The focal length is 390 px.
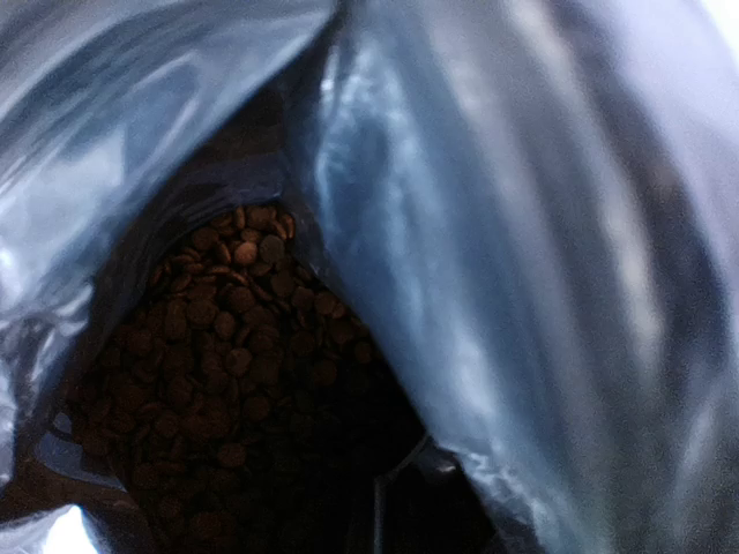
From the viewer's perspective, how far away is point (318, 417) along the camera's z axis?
10.1 cm

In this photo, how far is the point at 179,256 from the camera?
0.332 ft

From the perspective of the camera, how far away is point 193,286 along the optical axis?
102 millimetres

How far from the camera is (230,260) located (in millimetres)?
105
